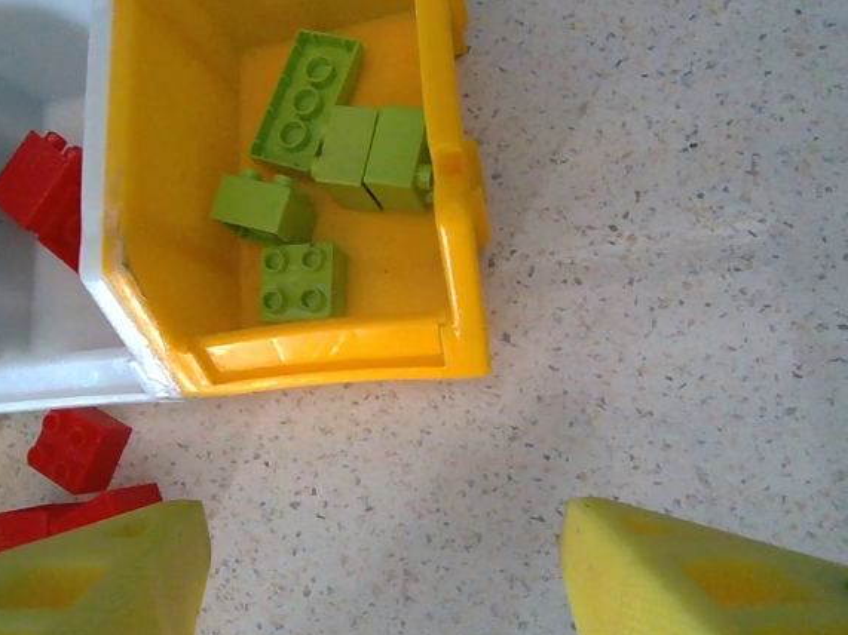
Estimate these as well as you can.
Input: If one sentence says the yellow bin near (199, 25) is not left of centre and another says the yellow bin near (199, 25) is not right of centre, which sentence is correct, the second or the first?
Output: the second
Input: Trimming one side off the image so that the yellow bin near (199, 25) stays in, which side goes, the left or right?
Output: right
